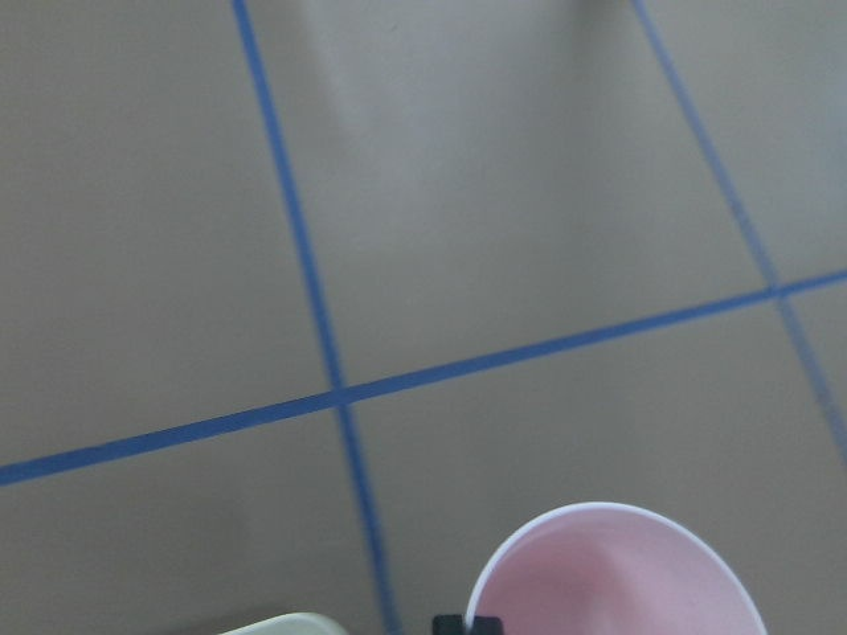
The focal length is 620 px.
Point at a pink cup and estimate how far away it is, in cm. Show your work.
Position in the image: (618, 589)
Endpoints: (483, 568), (729, 568)
Span in the image = 729 - 483 = 246 px
Actual span ≈ 7.6 cm
Depth = focal length × actual span / span in the image = 620 × 7.6 / 246 = 19.2 cm
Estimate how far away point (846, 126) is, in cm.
61.5
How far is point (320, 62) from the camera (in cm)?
44.9
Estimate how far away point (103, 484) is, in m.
0.310
